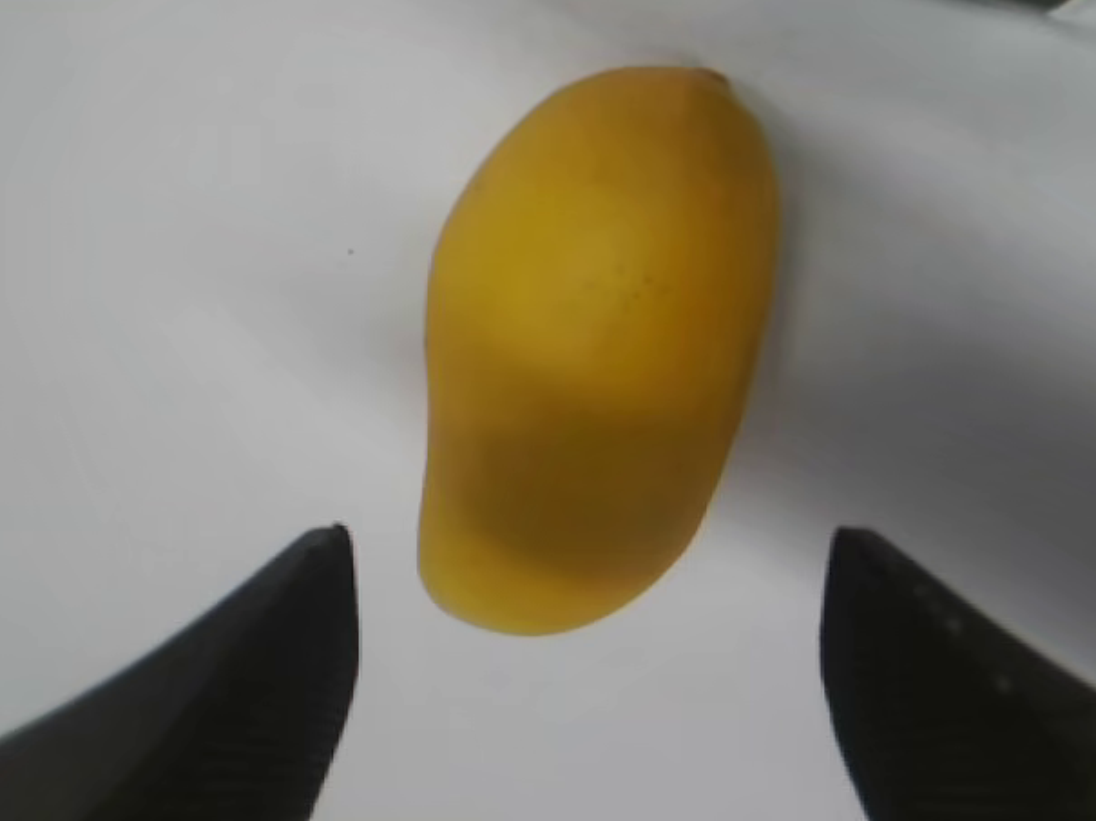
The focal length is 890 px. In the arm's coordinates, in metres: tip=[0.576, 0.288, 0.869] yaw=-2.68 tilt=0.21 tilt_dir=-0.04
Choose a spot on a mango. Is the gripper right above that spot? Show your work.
Mango: at (604, 276)
Where the gripper would land: (623, 494)
Gap right in the picture: about -0.004 m
Gap up in the picture: about 0.040 m
Picture right, in the arm's axes = (cos(yaw), sin(yaw)) = (cos(-2.68), sin(-2.68)) = (-0.895, -0.445)
Picture up, in the arm's axes = (-sin(yaw), cos(yaw)) = (0.445, -0.895)
Move = gap right * picture right + gap up * picture up = -0.004 * (-0.895, -0.445) + 0.040 * (0.445, -0.895) = (0.021, -0.034) m
Target = tip + move = (0.576, 0.288) + (0.021, -0.034) = (0.597, 0.254) m
Length of the move = sqrt(0.021^2 + (-0.034)^2) = 0.040 m
Lined up (within 0.02 m)? 0.040 >= 0.02, so no
